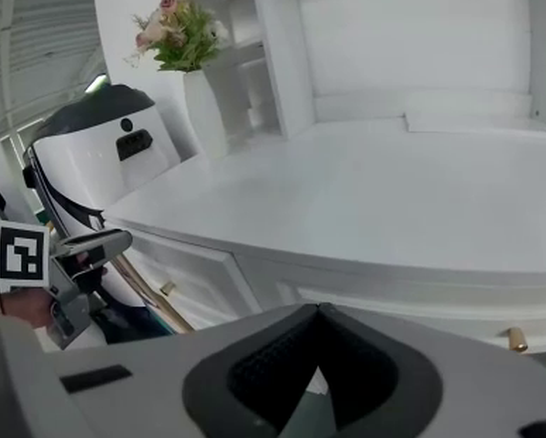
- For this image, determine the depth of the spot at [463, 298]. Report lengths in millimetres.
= 126
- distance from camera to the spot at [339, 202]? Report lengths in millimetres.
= 223
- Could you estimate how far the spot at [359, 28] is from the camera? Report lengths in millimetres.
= 450
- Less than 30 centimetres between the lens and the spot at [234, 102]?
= No.
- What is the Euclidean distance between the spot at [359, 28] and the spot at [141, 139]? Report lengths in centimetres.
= 85.9
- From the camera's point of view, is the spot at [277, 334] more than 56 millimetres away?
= Yes.
